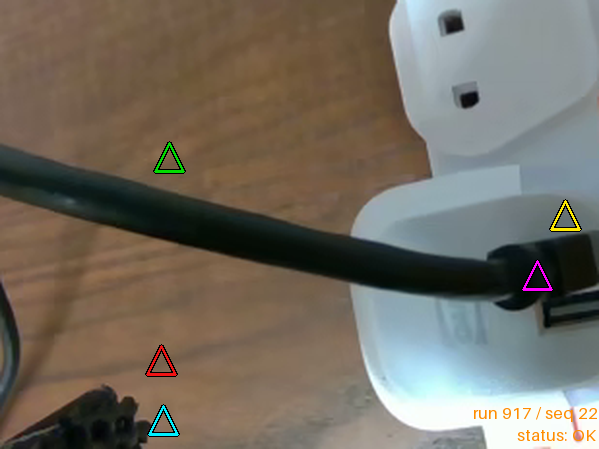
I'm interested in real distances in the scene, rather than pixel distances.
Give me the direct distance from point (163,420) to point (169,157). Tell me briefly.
approx 0.086 m
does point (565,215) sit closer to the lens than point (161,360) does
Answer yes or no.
yes
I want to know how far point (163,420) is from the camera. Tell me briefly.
Roughly 0.220 m from the viewpoint.
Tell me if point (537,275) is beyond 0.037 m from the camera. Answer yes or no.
yes
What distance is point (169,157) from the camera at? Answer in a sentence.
That's 0.217 m.
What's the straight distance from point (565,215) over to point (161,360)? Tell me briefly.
Around 0.153 m, point to point.
